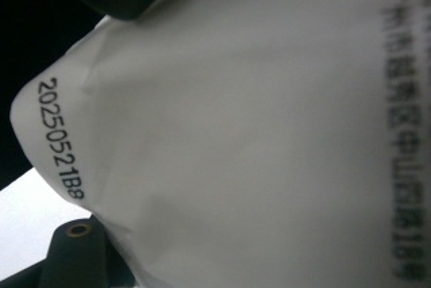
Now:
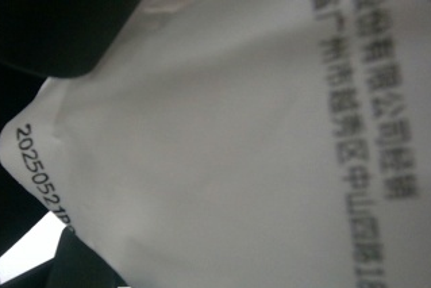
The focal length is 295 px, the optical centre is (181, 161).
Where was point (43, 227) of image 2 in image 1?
[25, 184]
